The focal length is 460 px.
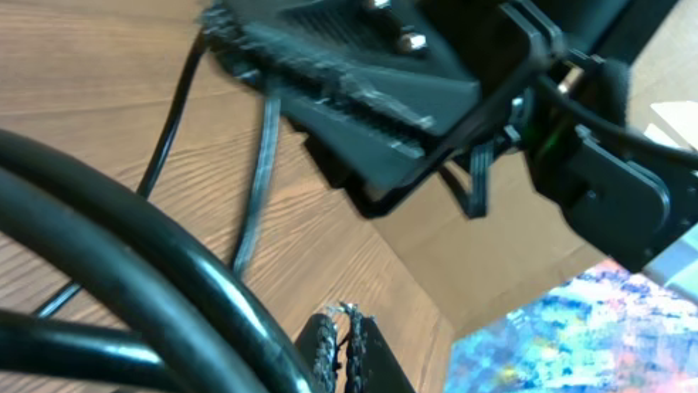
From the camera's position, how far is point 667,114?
28.40 inches

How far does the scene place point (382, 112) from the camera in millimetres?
136

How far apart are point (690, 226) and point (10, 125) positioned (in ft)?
1.835

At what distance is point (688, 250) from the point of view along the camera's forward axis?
226 mm

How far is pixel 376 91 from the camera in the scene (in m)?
0.128

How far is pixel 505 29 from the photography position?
0.141 metres

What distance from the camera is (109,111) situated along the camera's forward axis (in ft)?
1.864

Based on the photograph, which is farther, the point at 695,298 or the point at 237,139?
the point at 237,139

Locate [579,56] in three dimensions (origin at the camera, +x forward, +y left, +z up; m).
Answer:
(0.209, -0.106, 0.065)

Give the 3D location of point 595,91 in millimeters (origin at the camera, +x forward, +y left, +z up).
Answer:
(212, -115, 49)

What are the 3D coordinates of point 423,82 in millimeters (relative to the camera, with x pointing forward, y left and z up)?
(131, -21, 33)

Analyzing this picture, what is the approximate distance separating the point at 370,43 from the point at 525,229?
0.785 meters

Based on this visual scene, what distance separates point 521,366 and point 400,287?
30.5 centimetres

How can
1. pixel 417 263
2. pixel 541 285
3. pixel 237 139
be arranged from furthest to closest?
pixel 417 263 > pixel 541 285 > pixel 237 139

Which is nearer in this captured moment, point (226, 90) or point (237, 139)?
point (237, 139)

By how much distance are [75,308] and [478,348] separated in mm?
778

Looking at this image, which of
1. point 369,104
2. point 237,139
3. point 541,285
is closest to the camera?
point 369,104

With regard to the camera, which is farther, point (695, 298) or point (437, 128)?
point (695, 298)

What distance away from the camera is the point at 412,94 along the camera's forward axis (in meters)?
0.132

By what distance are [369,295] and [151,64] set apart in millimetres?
504

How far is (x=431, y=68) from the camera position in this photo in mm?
134

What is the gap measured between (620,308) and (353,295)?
1.613 ft

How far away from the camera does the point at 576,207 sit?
0.731 ft
